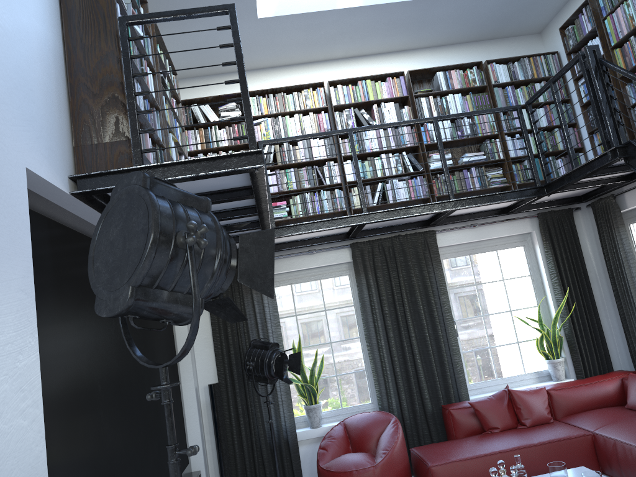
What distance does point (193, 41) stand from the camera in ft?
17.9

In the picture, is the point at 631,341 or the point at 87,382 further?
the point at 631,341

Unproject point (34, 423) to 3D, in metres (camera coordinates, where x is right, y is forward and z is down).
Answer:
(-1.00, 1.95, 0.73)

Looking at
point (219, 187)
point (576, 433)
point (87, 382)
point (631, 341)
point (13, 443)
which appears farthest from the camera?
point (631, 341)

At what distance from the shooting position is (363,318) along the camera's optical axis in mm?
5727

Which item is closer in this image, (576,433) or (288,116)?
(576,433)

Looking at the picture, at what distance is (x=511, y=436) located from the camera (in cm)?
482

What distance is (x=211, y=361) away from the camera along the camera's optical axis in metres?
5.59

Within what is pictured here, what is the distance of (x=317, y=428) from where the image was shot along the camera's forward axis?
18.0ft

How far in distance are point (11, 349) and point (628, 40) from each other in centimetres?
518

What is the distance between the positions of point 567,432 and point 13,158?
4691mm

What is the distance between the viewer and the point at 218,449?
5.22 meters

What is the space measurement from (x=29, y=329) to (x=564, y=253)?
5440mm

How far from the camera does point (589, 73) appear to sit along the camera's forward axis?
14.2 feet

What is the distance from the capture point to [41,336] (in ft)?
7.80

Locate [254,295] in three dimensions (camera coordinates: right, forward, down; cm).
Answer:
(-65, 566, 81)

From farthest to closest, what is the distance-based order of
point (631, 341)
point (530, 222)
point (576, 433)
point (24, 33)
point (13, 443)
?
point (530, 222)
point (631, 341)
point (576, 433)
point (24, 33)
point (13, 443)

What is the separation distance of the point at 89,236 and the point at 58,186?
0.75 m

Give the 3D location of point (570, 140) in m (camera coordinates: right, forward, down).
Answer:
(2.16, 4.71, -0.65)

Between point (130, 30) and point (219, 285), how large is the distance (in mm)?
2430

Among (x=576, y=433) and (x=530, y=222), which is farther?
(x=530, y=222)

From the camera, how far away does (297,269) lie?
5870mm

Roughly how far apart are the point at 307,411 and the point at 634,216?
3.86 m
